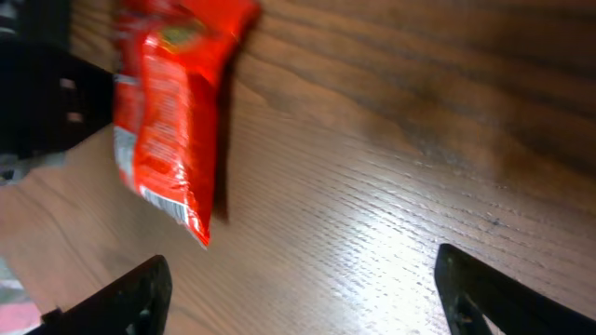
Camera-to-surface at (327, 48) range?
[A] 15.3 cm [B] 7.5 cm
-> A
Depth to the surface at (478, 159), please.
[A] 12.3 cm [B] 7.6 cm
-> A
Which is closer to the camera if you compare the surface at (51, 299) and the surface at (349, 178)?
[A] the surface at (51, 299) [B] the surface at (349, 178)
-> B
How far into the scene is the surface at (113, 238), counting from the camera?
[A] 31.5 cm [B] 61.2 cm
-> A
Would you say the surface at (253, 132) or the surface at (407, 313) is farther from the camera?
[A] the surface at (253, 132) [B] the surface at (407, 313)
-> A
